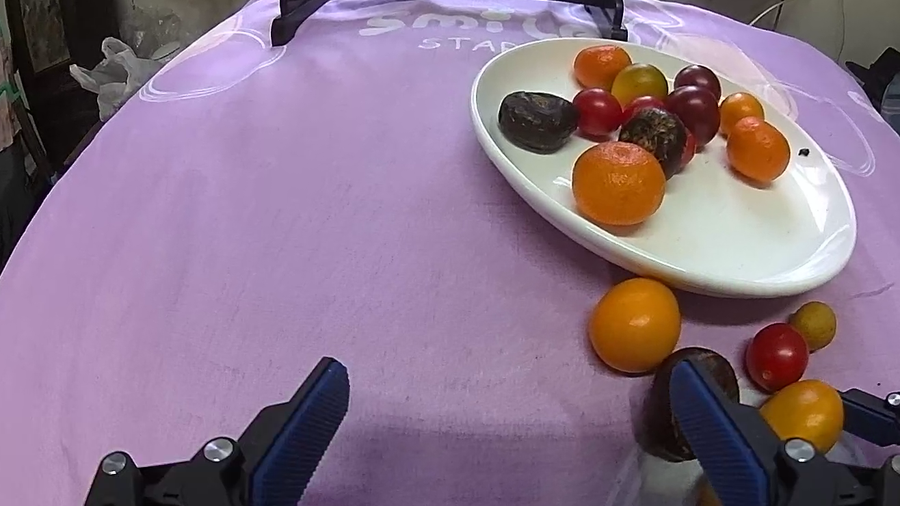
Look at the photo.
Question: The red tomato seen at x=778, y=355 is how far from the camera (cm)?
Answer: 14.8 cm

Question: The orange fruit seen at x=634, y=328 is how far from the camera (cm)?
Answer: 14.7 cm

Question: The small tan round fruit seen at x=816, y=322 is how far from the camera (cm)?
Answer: 16.5 cm

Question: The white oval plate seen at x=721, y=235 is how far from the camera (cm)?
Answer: 21.1 cm

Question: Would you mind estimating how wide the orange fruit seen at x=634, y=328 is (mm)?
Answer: 38 mm

